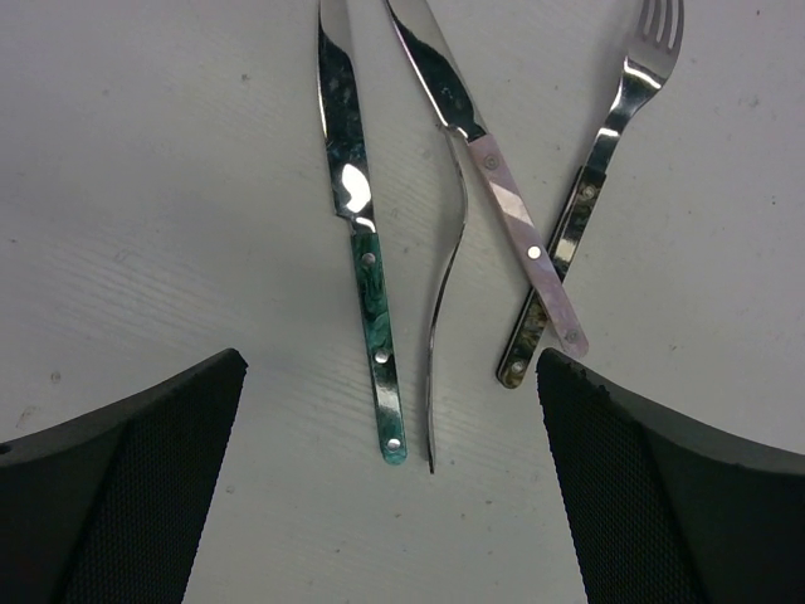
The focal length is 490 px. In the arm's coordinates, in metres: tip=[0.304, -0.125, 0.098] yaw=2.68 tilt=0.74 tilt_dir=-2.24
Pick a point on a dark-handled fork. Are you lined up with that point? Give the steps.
Dark-handled fork: pixel (601, 164)
Spot straight below the gripper: (355, 335)
Offset right in the image ~ 0.117 m
Offset up in the image ~ 0.083 m
Image right, in the arm's axes = (cos(yaw), sin(yaw)) = (cos(2.68), sin(2.68)) = (-0.895, 0.445)
Image up, in the arm's axes = (-sin(yaw), cos(yaw)) = (-0.445, -0.895)
Move = offset right * image right + offset up * image up = 0.117 * (-0.895, 0.445) + 0.083 * (-0.445, -0.895) = (-0.142, -0.022) m
New position = tip + move = (0.304, -0.125) + (-0.142, -0.022) = (0.162, -0.147) m
Length of the move = sqrt((-0.142)**2 + (-0.022)**2) = 0.144 m
Lined up (within 0.02 m)? 0.144 >= 0.02, so no
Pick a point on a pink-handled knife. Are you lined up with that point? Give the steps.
Pink-handled knife: pixel (516, 227)
Spot straight below the gripper: (355, 335)
Offset right in the image ~ 0.073 m
Offset up in the image ~ 0.052 m
Image right, in the arm's axes = (cos(yaw), sin(yaw)) = (cos(2.68), sin(2.68)) = (-0.895, 0.445)
Image up, in the arm's axes = (-sin(yaw), cos(yaw)) = (-0.445, -0.895)
Move = offset right * image right + offset up * image up = 0.073 * (-0.895, 0.445) + 0.052 * (-0.445, -0.895) = (-0.088, -0.014) m
New position = tip + move = (0.304, -0.125) + (-0.088, -0.014) = (0.216, -0.139) m
Length of the move = sqrt((-0.088)**2 + (-0.014)**2) = 0.089 m
Lined up (within 0.02 m)? 0.089 >= 0.02, so no
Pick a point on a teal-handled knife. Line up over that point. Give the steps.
Teal-handled knife: pixel (367, 272)
Spot straight below the gripper: (355, 335)
Offset right in the image ~ 0.005 m
Offset up in the image ~ 0.030 m
Image right, in the arm's axes = (cos(yaw), sin(yaw)) = (cos(2.68), sin(2.68)) = (-0.895, 0.445)
Image up, in the arm's axes = (-sin(yaw), cos(yaw)) = (-0.445, -0.895)
Move = offset right * image right + offset up * image up = 0.005 * (-0.895, 0.445) + 0.030 * (-0.445, -0.895) = (-0.018, -0.025) m
New position = tip + move = (0.304, -0.125) + (-0.018, -0.025) = (0.286, -0.150) m
Length of the move = sqrt((-0.018)**2 + (-0.025)**2) = 0.031 m
Lined up to begin with (within 0.02 m)? 0.031 >= 0.02, so no
